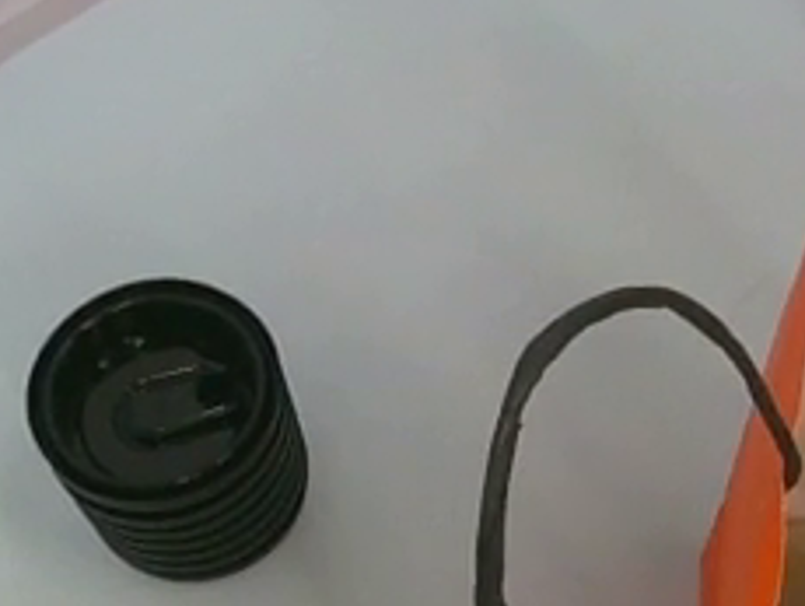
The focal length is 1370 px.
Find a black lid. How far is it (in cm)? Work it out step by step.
Position in the image: (166, 422)
Opposite edges: (95, 303), (262, 553)
Span in the image = √((262 - 95)² + (553 - 303)²) = 301 px
Real span ≈ 11.2 cm
Depth = focal length · real span / span in the image = 1370 · 11.2 / 301 = 51.0 cm
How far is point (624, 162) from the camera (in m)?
0.59
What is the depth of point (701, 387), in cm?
54.9
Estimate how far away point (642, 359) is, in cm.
55.7
